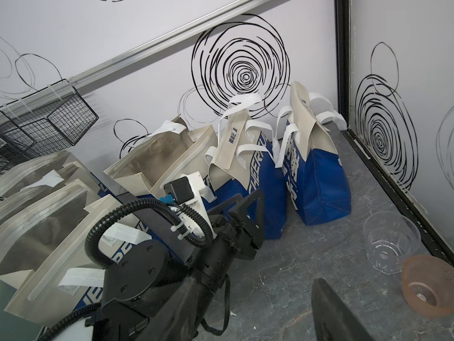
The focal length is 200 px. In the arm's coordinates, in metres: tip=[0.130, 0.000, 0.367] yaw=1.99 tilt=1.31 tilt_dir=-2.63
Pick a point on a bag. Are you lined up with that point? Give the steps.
Bag: at (309, 161)
Going straight down, the gripper lands: below the image
Gap right in the image: about 0.048 m
Gap up in the image: about 0.272 m
Image right, in the arm's axes = (cos(yaw), sin(yaw)) = (cos(1.99), sin(1.99)) = (-0.407, 0.913)
Image up, in the arm's axes = (-sin(yaw), cos(yaw)) = (-0.913, -0.407)
Move = gap right * image right + gap up * image up = 0.048 * (-0.407, 0.913) + 0.272 * (-0.913, -0.407) = (-0.268, -0.067) m
New position = tip + move = (0.130, 0.000) + (-0.268, -0.067) = (-0.138, -0.067) m
Distance to move = sqrt((-0.268)^2 + (-0.067)^2) = 0.276 m
Lined up (within 0.02 m)? 0.276 >= 0.02, so no
